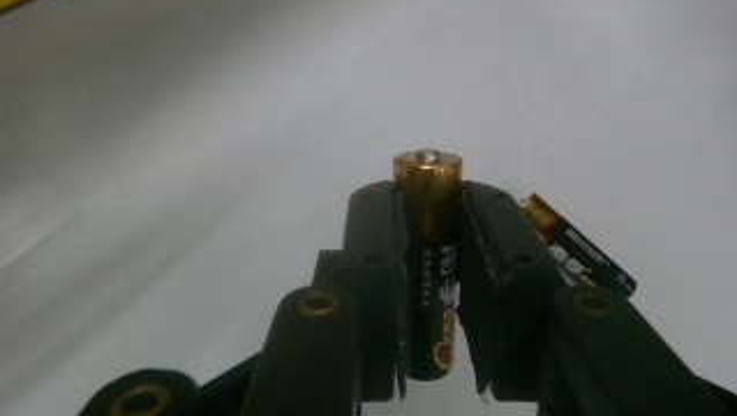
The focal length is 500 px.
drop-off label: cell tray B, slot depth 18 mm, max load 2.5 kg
**Question:** What is the true 3D distance from the spot at (604,340) to the black-and-gold battery at (426,264)?
**Answer:** 3.7 cm

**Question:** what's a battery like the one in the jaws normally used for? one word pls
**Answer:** Power

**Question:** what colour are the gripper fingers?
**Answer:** Black or very dark

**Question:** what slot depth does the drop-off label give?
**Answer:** 18 mm

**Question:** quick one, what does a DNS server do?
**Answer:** Turns domain names into IP addresses

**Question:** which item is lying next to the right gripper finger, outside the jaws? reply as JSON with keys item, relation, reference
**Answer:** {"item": "battery", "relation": "next to", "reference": "right gripper finger"}

